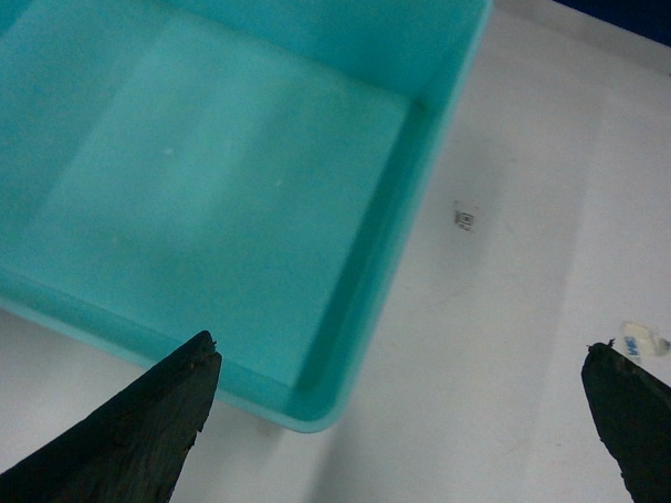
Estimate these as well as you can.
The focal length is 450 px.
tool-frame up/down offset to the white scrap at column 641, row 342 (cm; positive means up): -13.2
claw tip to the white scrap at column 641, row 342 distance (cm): 26.5
